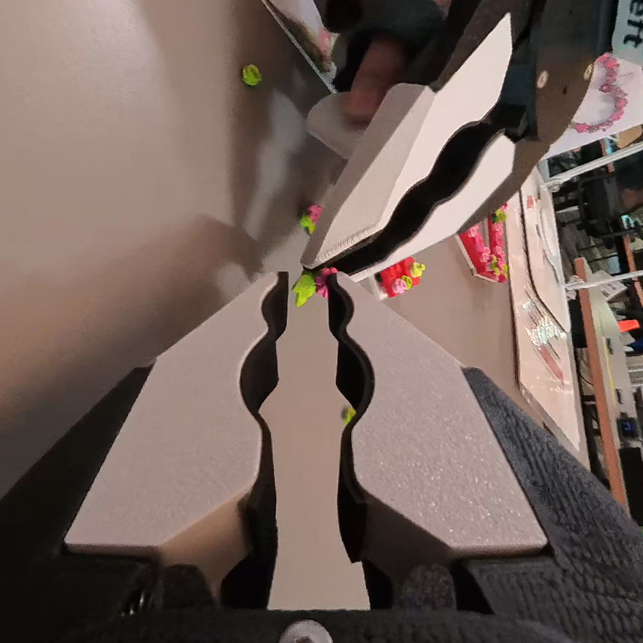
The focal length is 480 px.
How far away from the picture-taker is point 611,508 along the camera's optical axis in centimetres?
7.0

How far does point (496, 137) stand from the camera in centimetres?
17.9

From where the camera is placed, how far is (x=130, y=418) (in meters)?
0.08

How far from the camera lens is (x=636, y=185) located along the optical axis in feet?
12.86

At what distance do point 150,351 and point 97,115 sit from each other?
69 millimetres

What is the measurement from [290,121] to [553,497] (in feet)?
0.62

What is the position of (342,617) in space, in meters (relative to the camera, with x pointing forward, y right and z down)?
(0.053, 0.002, 0.033)

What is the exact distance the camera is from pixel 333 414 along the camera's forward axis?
19.7 cm

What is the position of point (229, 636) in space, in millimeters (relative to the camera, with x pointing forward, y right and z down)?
(51, -10, 34)

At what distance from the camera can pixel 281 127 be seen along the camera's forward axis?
0.682 feet

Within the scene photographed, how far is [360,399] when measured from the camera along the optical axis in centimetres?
10.2

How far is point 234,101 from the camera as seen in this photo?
18.6 cm

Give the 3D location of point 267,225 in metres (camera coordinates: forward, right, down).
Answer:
(0.187, -0.022, -0.038)

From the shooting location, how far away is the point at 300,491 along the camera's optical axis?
173 millimetres
